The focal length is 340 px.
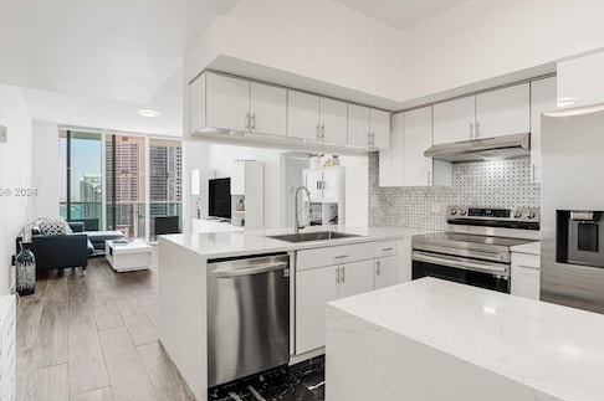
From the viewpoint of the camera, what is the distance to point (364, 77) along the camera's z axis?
3.04 metres

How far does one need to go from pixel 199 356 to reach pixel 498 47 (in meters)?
3.08

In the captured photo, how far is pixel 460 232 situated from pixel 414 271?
627 millimetres

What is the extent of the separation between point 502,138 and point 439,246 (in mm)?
990

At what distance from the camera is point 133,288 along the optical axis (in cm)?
455

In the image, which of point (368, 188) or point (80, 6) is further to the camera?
point (368, 188)

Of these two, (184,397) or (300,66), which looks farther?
(300,66)

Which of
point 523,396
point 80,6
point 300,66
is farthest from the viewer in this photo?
point 300,66

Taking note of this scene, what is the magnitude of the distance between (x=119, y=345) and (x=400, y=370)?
8.67 ft

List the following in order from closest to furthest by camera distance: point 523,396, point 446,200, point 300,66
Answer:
point 523,396, point 300,66, point 446,200

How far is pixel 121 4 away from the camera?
6.69 feet

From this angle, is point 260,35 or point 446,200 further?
point 446,200

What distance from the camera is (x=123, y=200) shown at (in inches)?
307

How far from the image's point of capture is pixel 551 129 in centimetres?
227

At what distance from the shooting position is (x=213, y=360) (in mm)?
2149

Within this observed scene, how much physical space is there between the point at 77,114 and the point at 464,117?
624cm

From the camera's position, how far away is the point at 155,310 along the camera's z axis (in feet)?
12.2

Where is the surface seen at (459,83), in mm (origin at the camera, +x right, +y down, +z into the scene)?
(1290, -973, 2929)

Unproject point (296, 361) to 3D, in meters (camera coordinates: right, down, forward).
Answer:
(-0.05, 1.21, 2.60)

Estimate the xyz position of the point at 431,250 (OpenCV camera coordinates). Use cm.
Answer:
(112, 43, 309)

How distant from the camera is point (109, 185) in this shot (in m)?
7.61

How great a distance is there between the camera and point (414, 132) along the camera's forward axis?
3540 millimetres

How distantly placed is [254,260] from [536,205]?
2369 millimetres
